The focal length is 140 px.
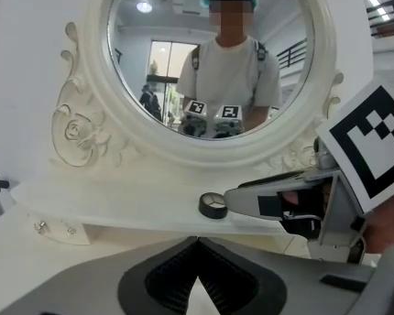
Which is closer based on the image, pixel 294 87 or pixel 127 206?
pixel 127 206

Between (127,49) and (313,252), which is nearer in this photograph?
(313,252)

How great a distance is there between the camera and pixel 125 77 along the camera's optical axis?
242 millimetres

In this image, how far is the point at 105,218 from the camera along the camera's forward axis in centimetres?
16.1

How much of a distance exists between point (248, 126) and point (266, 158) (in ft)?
0.25

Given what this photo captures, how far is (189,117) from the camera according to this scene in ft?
0.88

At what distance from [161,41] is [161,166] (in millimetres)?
255

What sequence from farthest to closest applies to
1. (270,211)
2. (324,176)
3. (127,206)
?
(127,206) > (270,211) > (324,176)

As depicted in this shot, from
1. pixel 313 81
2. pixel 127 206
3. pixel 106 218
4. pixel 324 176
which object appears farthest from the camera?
pixel 313 81

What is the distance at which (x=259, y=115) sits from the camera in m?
0.27

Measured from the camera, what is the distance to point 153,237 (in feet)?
0.79

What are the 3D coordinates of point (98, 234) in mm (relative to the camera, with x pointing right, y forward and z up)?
(-188, 206, -144)

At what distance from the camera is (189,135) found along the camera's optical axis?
0.27m

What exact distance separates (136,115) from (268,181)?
237mm

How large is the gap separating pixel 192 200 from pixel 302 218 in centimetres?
17.2

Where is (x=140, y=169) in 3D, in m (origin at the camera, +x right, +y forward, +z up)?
(-0.112, 0.263, -0.022)

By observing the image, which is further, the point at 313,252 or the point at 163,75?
the point at 163,75

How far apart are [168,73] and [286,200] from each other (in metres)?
0.28

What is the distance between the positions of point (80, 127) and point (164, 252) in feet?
0.91

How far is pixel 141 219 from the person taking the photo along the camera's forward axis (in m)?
0.17

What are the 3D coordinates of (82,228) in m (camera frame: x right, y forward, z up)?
(-0.189, 0.172, -0.114)

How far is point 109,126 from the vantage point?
9.25 inches

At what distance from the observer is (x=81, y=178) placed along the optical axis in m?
0.24
